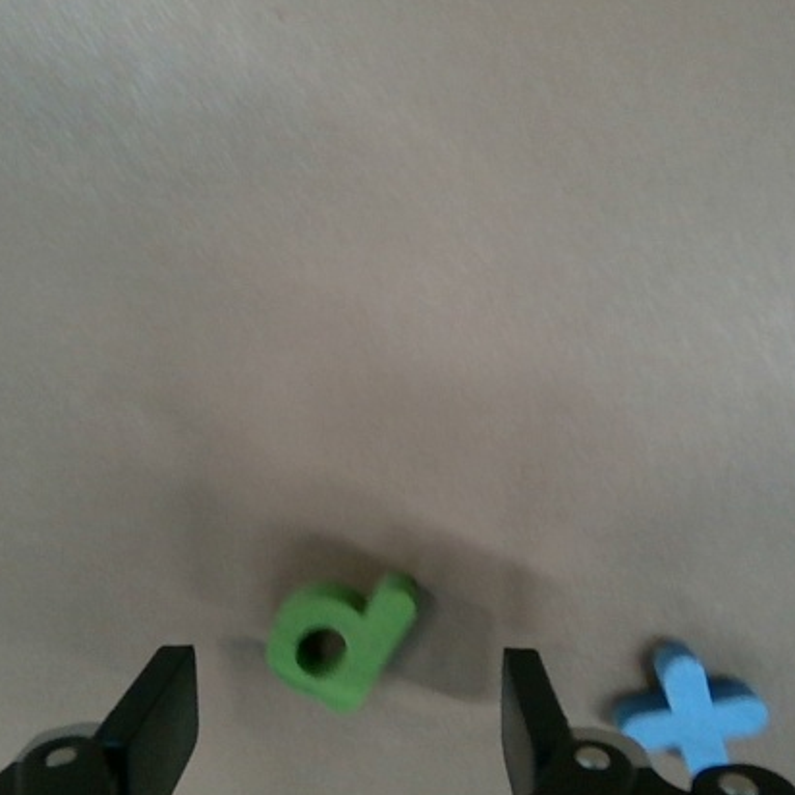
- Could you tell me how far to the left or right the small green letter at (334, 639) is from the fingers? No need to be exact.
- Compared with the fingertips, the small green letter at (334, 639) sits off to the side by 2 millimeters left.
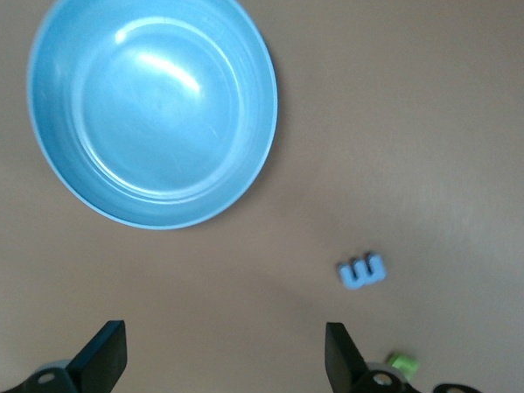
- Could you tell me how far to the left or right the blue plate at (153, 91) is from the fingers? No need to be exact.
- Compared with the fingertips, the blue plate at (153, 91) sits off to the side by 67 millimeters left.
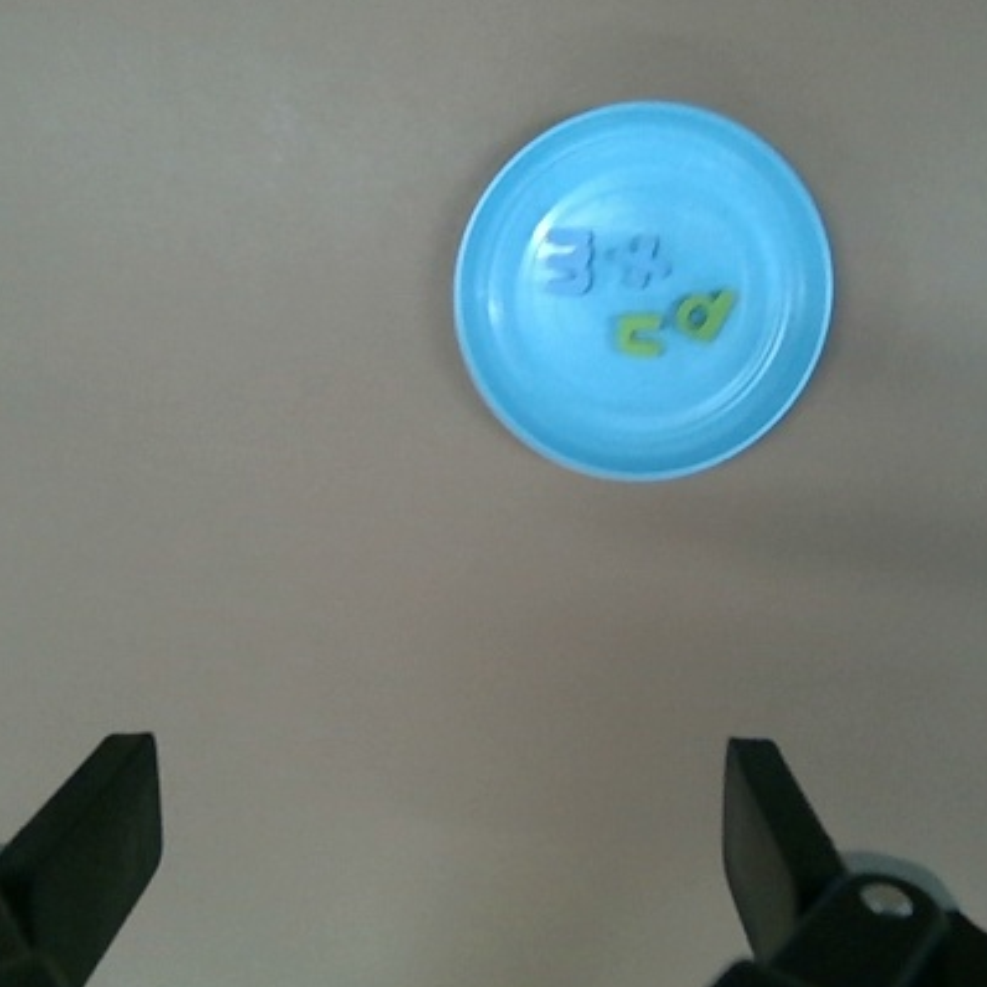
- Could you tell me how far to the left or right the blue plate at (646, 281) is from the fingers? No need to be exact.
- Compared with the fingertips, the blue plate at (646, 281) sits off to the side by 89 millimeters right.
